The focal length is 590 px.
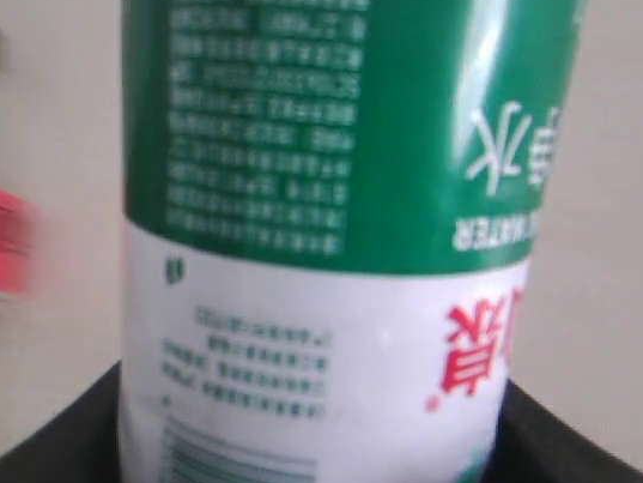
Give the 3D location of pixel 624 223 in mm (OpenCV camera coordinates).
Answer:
(135, -8, 270)

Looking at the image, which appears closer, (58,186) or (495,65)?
(495,65)

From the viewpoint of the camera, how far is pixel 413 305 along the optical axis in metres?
0.067

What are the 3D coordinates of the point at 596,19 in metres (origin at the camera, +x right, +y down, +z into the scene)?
(0.129, -0.104, 0.283)

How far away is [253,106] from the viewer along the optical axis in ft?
0.203

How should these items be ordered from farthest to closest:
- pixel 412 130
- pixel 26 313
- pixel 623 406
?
1. pixel 26 313
2. pixel 623 406
3. pixel 412 130

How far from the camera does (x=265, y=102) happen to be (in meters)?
0.061

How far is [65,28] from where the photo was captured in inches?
12.46

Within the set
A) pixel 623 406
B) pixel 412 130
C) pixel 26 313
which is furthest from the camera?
pixel 26 313

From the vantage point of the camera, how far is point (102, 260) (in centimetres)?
30.2

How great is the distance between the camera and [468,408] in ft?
0.252

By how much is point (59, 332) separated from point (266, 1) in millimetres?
283

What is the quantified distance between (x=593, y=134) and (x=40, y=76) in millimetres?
282

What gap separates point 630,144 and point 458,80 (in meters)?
0.249

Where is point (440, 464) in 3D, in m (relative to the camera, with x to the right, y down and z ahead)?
(0.015, 0.028, 0.076)

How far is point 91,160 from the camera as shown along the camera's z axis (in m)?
0.308

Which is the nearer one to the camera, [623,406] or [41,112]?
[623,406]

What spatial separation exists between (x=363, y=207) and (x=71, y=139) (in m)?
0.287

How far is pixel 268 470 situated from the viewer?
0.231 feet

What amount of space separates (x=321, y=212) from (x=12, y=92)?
0.314 m

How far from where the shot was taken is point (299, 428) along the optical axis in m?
0.069

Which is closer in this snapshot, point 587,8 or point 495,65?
point 495,65

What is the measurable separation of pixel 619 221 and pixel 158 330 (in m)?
0.251
